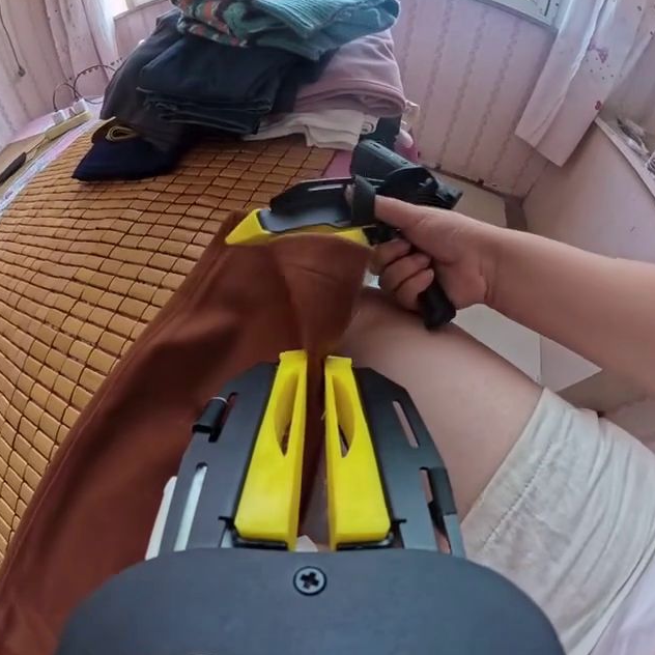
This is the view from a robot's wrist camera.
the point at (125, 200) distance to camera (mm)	381
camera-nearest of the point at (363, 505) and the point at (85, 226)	point at (363, 505)
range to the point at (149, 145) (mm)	423
